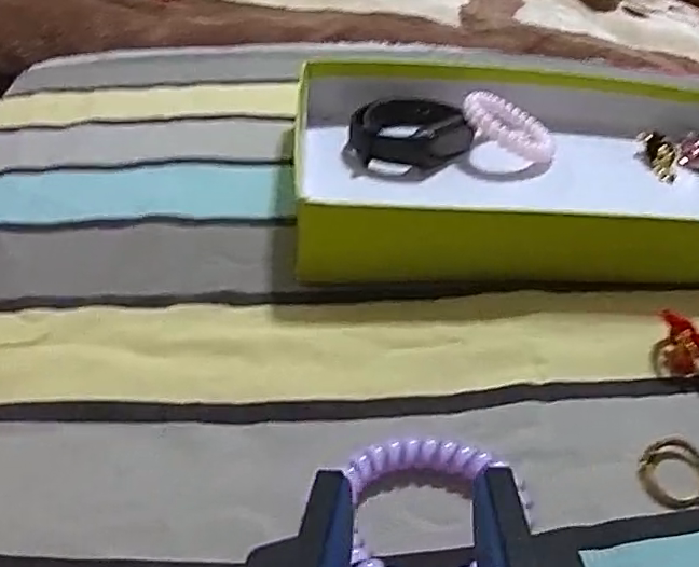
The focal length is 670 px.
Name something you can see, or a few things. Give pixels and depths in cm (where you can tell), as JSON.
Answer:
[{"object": "pink coil tie", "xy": [511, 134]}, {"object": "green tray", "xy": [581, 252], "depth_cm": 23.1}, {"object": "black band", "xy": [409, 134]}, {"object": "purple coil hair tie", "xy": [420, 454]}]

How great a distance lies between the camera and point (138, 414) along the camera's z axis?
0.608 feet

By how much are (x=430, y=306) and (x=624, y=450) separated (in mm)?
82

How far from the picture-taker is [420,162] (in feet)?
0.976

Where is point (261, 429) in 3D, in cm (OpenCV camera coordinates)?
(-2.5, 4.1, 18.4)

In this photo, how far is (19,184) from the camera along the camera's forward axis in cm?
28.7

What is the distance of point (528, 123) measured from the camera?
332 millimetres

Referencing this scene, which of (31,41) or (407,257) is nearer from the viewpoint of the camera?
(407,257)

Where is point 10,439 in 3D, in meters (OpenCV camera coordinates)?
(-0.101, 0.044, 0.174)

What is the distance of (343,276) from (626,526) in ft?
0.415

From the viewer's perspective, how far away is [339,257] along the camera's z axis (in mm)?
228

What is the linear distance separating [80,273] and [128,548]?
119mm

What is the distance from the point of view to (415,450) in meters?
0.173

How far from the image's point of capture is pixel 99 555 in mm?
149

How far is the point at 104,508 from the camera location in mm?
159

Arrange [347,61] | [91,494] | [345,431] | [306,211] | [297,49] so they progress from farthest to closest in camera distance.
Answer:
[297,49]
[347,61]
[306,211]
[345,431]
[91,494]

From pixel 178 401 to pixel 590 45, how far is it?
67.7 cm

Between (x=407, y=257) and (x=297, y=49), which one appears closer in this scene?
(x=407, y=257)
